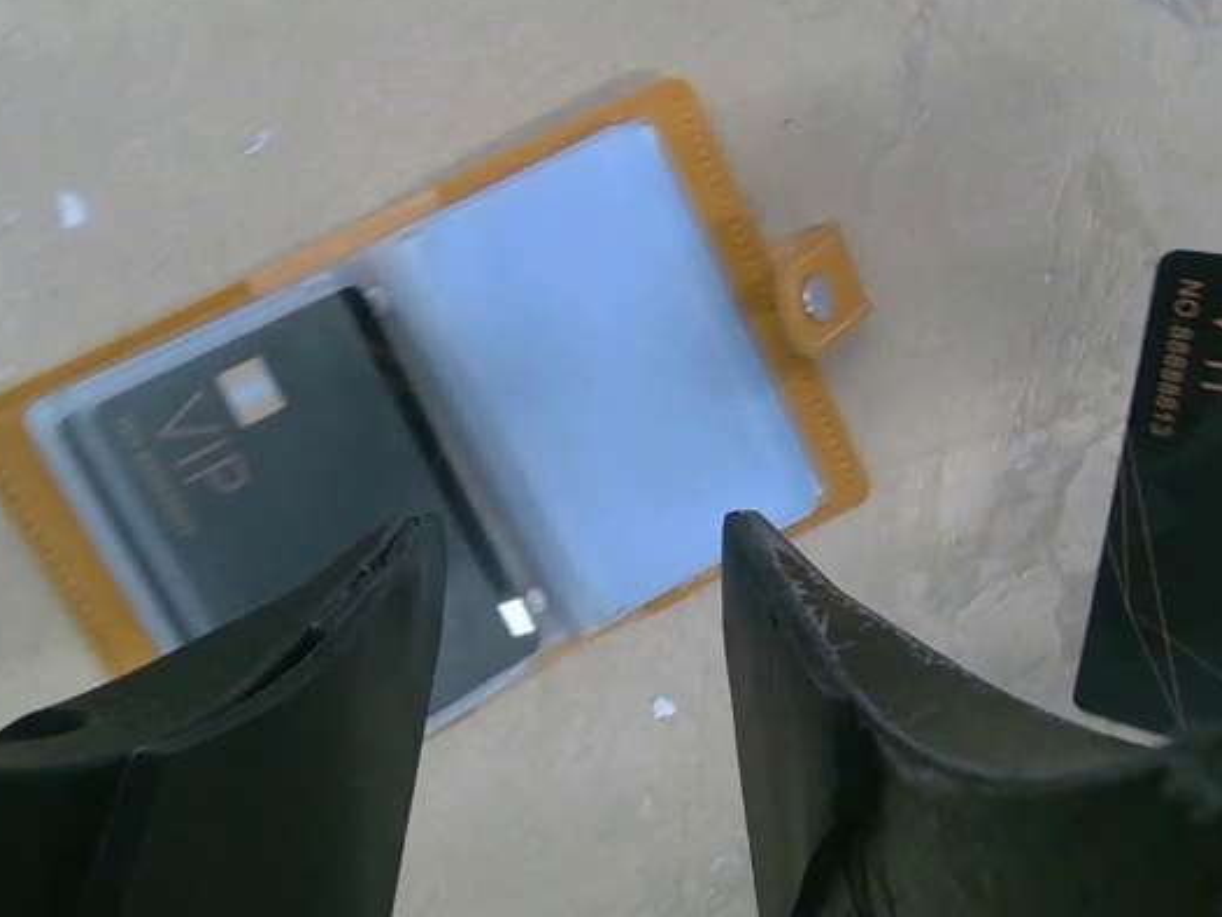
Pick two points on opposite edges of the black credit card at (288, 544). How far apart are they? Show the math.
Actual span: about 5.8 cm
Endpoints: (166, 608), (447, 463)
Span in the image = sqrt((447 - 166)^2 + (608 - 463)^2) = 316 px
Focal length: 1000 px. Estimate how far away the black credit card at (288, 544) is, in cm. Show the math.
Distance = focal length * actual span / span in the image = 1000 * 5.8 / 316 = 18.4 cm
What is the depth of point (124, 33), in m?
0.192
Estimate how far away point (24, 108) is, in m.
0.188
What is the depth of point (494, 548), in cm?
20.6
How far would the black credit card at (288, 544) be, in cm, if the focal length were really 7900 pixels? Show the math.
Distance = focal length * actual span / span in the image = 7900 * 5.8 / 316 = 145.0 cm
